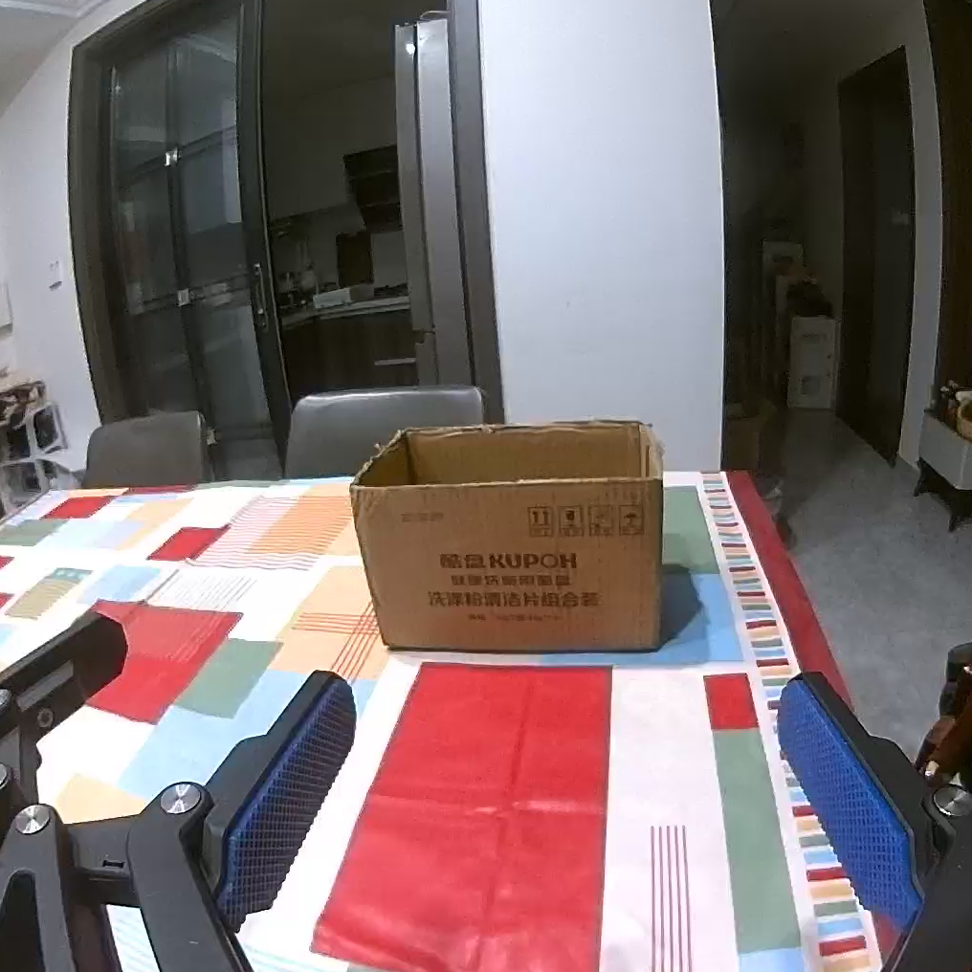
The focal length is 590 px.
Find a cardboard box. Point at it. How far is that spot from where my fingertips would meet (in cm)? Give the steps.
Where the fingertips would meet: at (571, 670), depth ~ 12.9 cm
Cardboard box: at (497, 537), depth ~ 43.1 cm
Forward = object depth - fingertip depth = 43.1 - 12.9 = 30.2 cm
Right of the fingertips ~ -5.2 cm
Down from the fingertips ~ -1.5 cm
Total distance = sqrt(forward**2 + right**2 + down**2) = sqrt(30.2**2 + (-5.2)**2 + (-1.5)**2) = 30.7 cm
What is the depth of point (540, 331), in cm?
151.0
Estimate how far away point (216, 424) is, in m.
1.81
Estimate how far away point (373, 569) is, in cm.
45.2
